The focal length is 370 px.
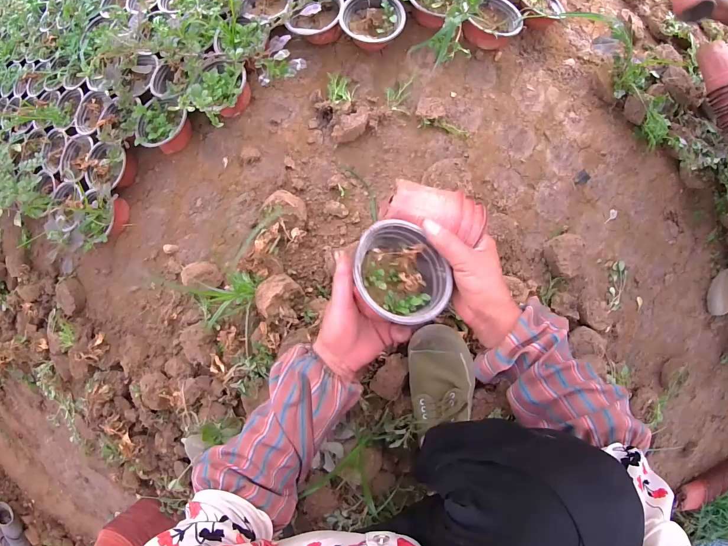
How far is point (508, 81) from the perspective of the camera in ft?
1.712

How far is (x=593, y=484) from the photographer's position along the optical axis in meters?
0.152

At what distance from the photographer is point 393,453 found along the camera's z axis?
21.16 inches

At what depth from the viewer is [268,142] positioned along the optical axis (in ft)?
1.835

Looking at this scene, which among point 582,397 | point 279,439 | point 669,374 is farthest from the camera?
point 669,374

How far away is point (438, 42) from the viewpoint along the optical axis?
1.304ft

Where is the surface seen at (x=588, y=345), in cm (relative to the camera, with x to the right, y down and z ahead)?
(36.5, 11.8, 50.1)

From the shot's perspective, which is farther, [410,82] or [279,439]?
[410,82]

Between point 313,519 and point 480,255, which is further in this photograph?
point 313,519

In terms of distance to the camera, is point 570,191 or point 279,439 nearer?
point 279,439

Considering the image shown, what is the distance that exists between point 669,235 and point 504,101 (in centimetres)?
41.9

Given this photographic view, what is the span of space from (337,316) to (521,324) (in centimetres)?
18.0

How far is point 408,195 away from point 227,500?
0.348 meters

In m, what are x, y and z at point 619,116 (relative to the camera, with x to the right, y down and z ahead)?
(0.489, -0.290, 0.514)

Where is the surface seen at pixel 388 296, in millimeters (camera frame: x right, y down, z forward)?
(23, 22, 343)

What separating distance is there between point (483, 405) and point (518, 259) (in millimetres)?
235

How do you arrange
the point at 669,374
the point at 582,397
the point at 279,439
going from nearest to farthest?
1. the point at 582,397
2. the point at 279,439
3. the point at 669,374

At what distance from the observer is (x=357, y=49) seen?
0.533m

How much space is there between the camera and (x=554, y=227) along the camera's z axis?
21.37 inches

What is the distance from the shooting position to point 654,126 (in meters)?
0.457

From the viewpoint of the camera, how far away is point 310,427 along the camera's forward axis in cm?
35.5

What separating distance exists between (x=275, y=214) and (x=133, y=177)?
32.6 centimetres

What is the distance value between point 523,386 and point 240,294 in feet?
1.266
